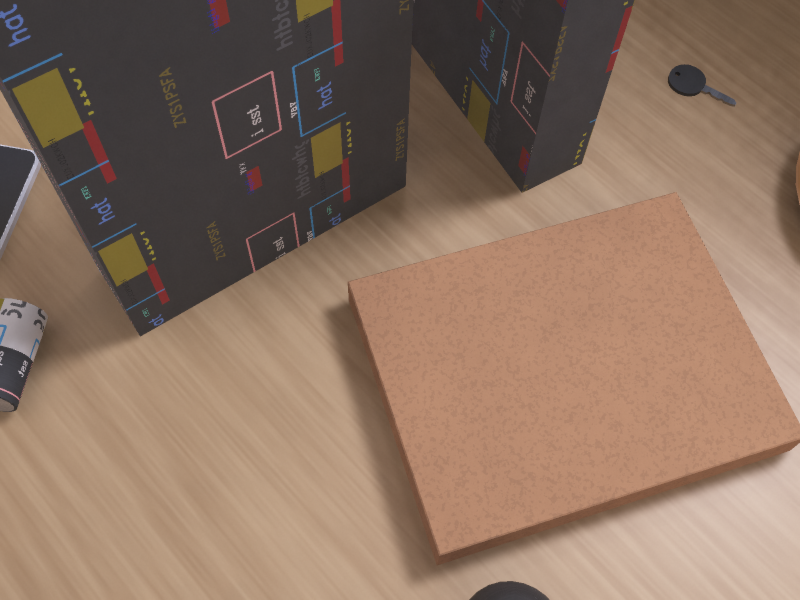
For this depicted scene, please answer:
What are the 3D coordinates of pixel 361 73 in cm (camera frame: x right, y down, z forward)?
(-2.1, -12.4, 52.3)

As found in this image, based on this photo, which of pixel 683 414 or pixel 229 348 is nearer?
pixel 683 414

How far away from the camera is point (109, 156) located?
45.5cm

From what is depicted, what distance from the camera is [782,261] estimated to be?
63.6 cm

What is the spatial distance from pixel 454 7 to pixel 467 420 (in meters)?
0.27

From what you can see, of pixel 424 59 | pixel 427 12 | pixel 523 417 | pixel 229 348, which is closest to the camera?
pixel 523 417

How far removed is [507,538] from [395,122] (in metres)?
0.26

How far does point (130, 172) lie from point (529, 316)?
250 millimetres

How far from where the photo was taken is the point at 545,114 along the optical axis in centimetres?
58.1

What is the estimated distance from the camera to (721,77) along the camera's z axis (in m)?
0.70

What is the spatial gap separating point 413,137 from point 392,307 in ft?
0.49

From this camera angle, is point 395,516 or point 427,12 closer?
point 395,516

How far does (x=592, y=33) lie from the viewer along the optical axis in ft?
1.75

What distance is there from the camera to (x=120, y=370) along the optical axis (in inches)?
23.30

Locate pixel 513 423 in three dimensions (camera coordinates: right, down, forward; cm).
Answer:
(6.6, 7.1, 55.2)

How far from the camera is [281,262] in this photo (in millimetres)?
628

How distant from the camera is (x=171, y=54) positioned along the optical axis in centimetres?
42.7
